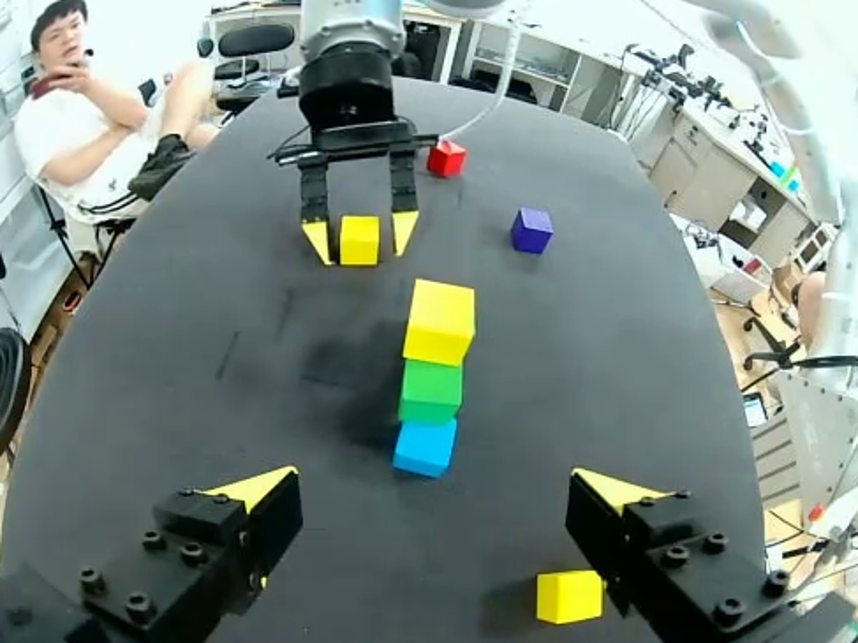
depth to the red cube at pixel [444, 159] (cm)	37.9
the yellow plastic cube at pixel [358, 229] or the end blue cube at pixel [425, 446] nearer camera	end blue cube
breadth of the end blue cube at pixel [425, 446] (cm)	3.0
